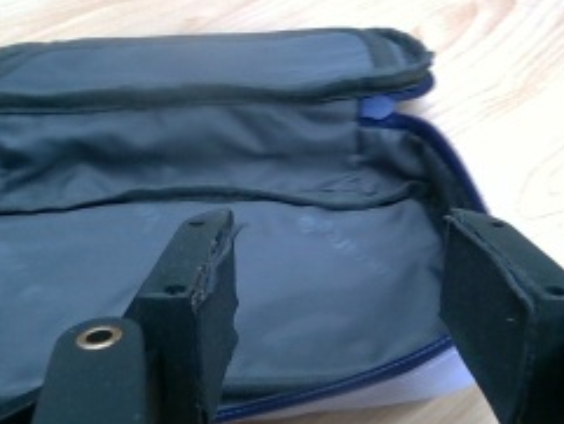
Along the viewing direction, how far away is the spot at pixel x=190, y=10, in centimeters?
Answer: 32.4 centimeters
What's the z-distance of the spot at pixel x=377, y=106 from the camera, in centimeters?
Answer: 20.7 centimeters
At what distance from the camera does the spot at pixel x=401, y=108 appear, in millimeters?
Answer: 255 millimeters
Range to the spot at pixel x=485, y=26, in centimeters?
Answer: 30.5 centimeters
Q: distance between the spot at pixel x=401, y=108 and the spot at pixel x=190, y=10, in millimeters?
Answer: 156 millimeters
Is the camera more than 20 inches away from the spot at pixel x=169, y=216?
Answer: Nope
